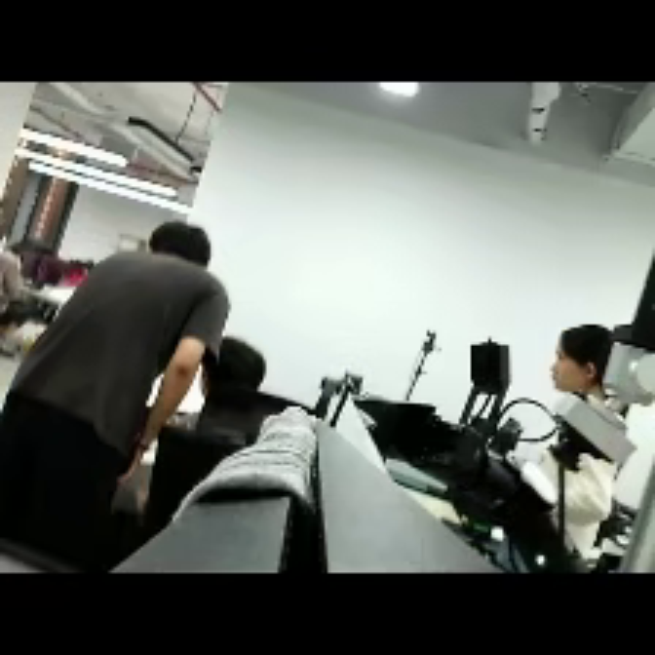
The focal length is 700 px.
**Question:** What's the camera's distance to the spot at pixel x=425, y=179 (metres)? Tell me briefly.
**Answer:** The spot at pixel x=425, y=179 lies at roughly 3.94m from the camera.

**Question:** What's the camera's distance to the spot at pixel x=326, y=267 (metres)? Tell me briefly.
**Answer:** The spot at pixel x=326, y=267 lies at roughly 3.94m from the camera.

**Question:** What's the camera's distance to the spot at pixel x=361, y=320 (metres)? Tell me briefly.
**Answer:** The spot at pixel x=361, y=320 lies at roughly 3.88m from the camera.

